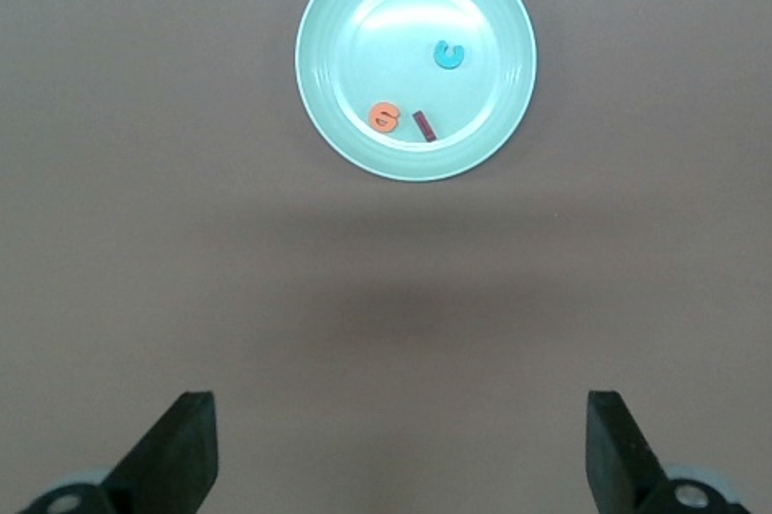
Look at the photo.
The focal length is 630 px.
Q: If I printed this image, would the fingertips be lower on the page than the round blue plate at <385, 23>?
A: yes
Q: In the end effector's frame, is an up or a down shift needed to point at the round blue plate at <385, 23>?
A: up
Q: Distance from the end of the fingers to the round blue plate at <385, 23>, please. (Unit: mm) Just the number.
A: 410
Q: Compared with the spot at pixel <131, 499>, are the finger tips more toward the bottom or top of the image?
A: top
